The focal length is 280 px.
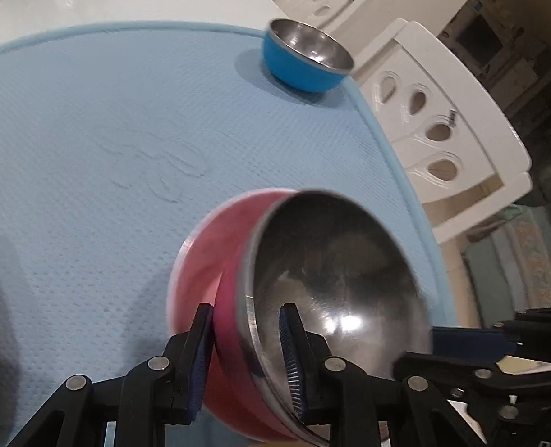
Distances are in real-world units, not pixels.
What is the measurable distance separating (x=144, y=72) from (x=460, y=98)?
0.443m

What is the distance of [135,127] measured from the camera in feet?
0.697

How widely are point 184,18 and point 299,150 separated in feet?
1.056

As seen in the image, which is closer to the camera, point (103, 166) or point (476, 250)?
point (103, 166)

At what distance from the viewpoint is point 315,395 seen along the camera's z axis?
6.9 centimetres

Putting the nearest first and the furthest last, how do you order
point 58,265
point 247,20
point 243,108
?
point 58,265 → point 243,108 → point 247,20

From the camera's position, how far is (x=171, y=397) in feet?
0.206

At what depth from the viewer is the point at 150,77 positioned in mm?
245

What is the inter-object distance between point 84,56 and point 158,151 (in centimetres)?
19.1

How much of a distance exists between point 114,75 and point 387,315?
33.2 cm

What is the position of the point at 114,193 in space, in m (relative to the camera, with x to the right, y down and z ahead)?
(-0.119, -0.024, 0.181)

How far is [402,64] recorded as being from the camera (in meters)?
0.394

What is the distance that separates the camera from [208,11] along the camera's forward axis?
38.4cm

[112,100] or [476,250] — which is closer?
[112,100]

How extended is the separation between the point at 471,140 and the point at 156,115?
0.426 meters

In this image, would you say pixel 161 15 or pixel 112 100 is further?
pixel 161 15

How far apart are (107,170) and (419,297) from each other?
0.238 meters

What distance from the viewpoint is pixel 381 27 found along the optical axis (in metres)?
0.438

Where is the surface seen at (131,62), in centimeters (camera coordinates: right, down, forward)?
(-15.8, -19.1, 24.7)

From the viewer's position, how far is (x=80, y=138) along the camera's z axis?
0.187 m

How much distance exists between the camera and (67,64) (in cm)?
21.4

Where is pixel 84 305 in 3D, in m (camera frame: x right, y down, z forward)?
(-0.122, 0.052, 0.141)

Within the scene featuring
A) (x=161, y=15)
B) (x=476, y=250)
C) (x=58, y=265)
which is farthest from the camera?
(x=476, y=250)
